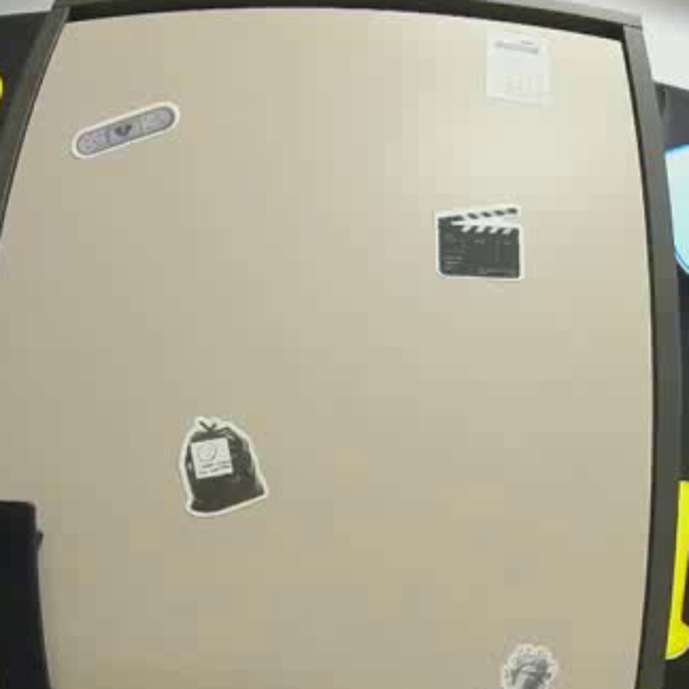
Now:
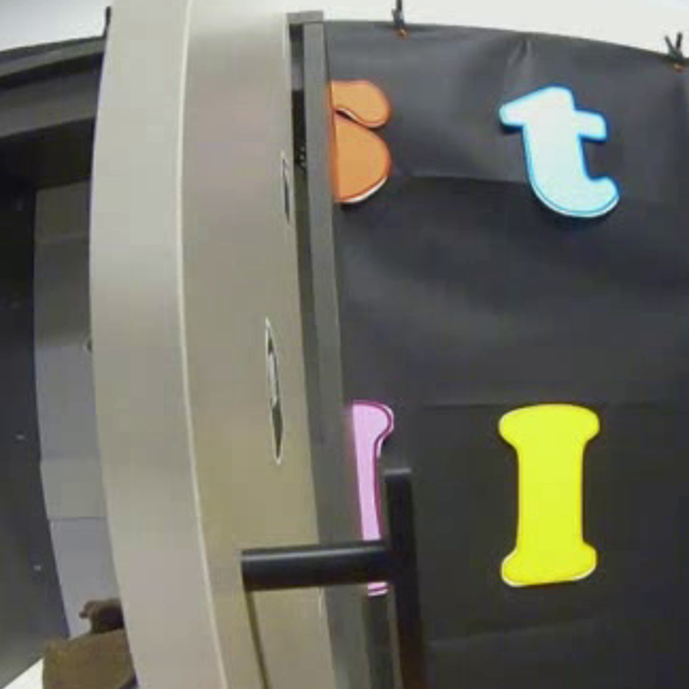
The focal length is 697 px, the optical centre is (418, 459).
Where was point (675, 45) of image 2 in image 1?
out of view
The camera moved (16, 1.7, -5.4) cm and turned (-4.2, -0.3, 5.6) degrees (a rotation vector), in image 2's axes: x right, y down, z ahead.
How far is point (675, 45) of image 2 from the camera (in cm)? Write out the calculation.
Match in image 1: out of view, so can't triangulate
Depth by eye ~ 105.2 cm
